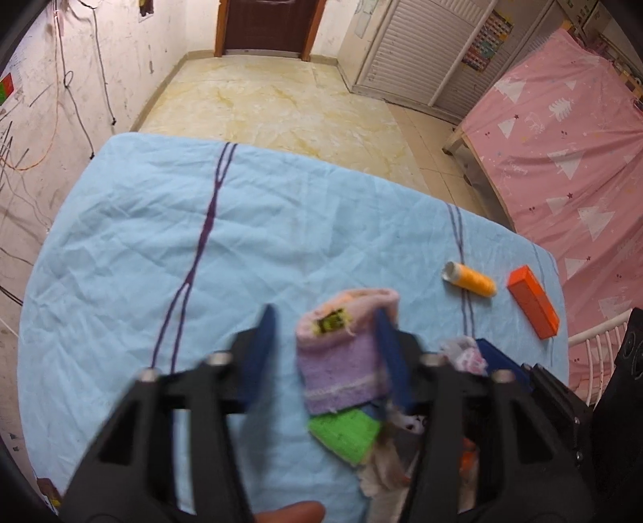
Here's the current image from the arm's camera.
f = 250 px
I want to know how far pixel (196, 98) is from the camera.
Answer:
125.1 cm.
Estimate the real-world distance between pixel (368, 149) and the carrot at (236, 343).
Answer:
Not in frame.
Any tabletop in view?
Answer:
Yes.
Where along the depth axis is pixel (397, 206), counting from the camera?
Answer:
19.1 cm.
